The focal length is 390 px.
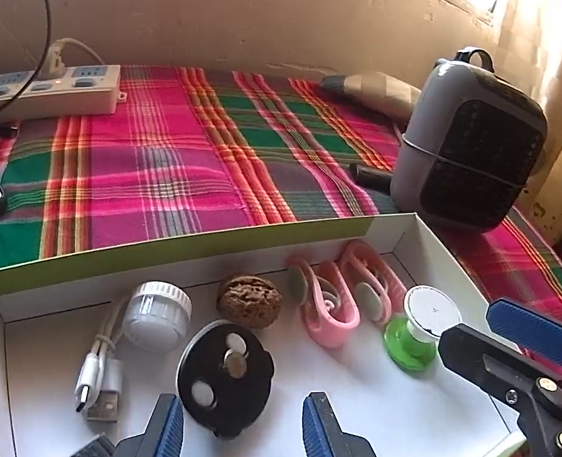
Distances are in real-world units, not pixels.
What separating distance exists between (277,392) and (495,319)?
0.11 m

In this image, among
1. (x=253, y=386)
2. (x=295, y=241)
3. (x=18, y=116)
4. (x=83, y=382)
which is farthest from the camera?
(x=18, y=116)

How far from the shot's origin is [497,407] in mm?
182

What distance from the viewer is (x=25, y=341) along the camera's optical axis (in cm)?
13.9

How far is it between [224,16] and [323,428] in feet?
1.62

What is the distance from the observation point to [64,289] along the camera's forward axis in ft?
0.49

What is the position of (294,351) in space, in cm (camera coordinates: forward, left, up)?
(17.7, -0.7, -5.8)

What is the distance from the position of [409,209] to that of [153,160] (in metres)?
0.19

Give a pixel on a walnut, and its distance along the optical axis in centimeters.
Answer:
[248, 300], 16.4 centimeters

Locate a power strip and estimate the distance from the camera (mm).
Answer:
[4, 96], 266 mm

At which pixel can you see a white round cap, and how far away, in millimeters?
(157, 313), 142 millimeters

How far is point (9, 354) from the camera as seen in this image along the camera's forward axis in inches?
5.20

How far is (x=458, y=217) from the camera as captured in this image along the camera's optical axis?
0.29m

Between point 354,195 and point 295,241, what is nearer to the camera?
point 295,241

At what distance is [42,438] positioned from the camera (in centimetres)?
11.1

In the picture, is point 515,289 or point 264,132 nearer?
point 515,289

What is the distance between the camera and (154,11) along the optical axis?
413 millimetres

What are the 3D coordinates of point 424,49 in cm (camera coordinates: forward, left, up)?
(55.9, -23.6, 30.0)

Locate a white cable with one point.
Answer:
(101, 376)

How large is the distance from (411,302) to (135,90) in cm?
33.6

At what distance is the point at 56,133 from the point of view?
271 mm
